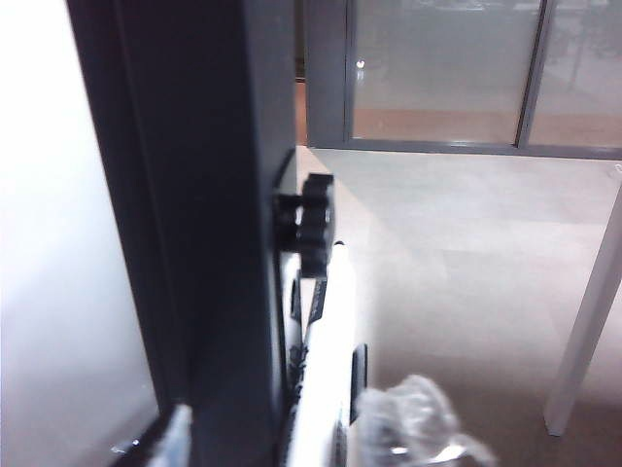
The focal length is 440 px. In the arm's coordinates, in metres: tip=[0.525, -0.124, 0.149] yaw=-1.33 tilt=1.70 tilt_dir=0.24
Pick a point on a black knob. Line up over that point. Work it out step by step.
Black knob: at (313, 221)
Where the gripper would land: (275, 404)
Offset right in the image ≈ 0.008 m
Offset up in the image ≈ 0.010 m
Image right, in the arm's axes = (cos(yaw), sin(yaw)) = (cos(-1.33), sin(-1.33)) = (0.238, -0.971)
Image up, in the arm's axes = (-sin(yaw), cos(yaw)) = (0.971, 0.238)
Move = offset right × image right + offset up × image up = 0.008 × (0.238, -0.971) + 0.010 × (0.971, 0.238) = (0.012, -0.005) m
New position = tip + move = (0.525, -0.124) + (0.012, -0.005) = (0.537, -0.129) m
Distance to move = √(0.012² + (-0.005)²) = 0.013 m
Already lined up (within 0.02 m)? 0.013 < 0.02, so yes
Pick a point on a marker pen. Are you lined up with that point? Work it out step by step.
Marker pen: at (326, 341)
Where the gripper would land: (275, 404)
Offset right in the image ≈ 0.010 m
Offset up in the image ≈ 0.029 m
Image right, in the arm's axes = (cos(yaw), sin(yaw)) = (cos(-1.33), sin(-1.33)) = (0.238, -0.971)
Image up, in the arm's axes = (-sin(yaw), cos(yaw)) = (0.971, 0.238)
Move = offset right × image right + offset up × image up = 0.010 × (0.238, -0.971) + 0.029 × (0.971, 0.238) = (0.031, -0.003) m
New position = tip + move = (0.525, -0.124) + (0.031, -0.003) = (0.556, -0.127) m
Distance to move = √(0.031² + (-0.003)²) = 0.031 m
Lined up (within 0.02 m)? 0.031 ≥ 0.02, so no
